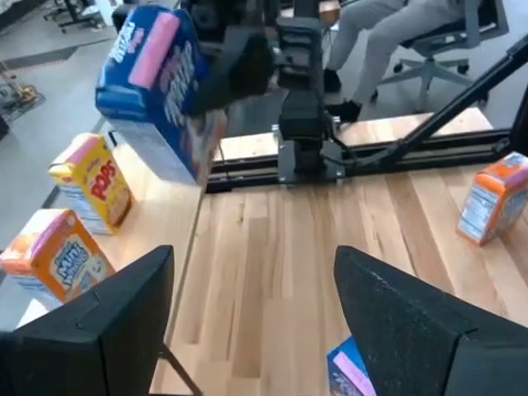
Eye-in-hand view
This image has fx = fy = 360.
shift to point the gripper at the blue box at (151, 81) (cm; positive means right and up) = (-5.3, 5.0)
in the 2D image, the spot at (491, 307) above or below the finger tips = below
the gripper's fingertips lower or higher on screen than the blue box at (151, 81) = lower
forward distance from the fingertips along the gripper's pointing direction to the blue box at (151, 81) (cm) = 11.5
